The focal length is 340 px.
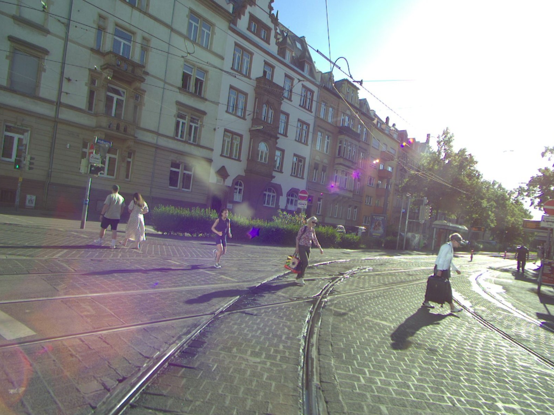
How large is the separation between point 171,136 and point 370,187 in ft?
113

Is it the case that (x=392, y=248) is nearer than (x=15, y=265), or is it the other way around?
(x=15, y=265)

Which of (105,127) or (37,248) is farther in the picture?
(105,127)

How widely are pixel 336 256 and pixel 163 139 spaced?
16.5 meters

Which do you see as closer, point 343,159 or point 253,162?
point 253,162

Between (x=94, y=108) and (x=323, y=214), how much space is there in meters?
28.4

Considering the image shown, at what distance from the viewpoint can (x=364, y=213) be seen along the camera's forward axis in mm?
52097

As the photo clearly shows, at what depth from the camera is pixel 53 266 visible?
7.50 meters

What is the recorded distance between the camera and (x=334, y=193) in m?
43.9

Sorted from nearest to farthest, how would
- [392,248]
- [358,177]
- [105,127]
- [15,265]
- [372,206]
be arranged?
[15,265]
[105,127]
[392,248]
[358,177]
[372,206]

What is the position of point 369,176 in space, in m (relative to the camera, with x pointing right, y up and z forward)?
(14.25, 4.58, 52.26)

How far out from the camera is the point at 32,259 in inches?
310

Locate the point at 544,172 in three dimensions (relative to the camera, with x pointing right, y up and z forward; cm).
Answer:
(2489, 310, 3147)

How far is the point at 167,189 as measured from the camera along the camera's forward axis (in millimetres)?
27200

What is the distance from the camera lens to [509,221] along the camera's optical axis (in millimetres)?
73274

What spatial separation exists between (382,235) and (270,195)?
13765mm

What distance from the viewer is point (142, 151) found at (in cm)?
2533

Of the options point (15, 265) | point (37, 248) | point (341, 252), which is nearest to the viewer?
point (15, 265)

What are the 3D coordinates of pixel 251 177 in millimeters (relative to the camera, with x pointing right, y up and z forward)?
(-2443, 2766, 32780)

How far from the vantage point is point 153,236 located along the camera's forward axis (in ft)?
55.4

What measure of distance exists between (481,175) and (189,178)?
4911cm

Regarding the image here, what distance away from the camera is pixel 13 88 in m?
19.9

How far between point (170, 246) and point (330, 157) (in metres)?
33.3
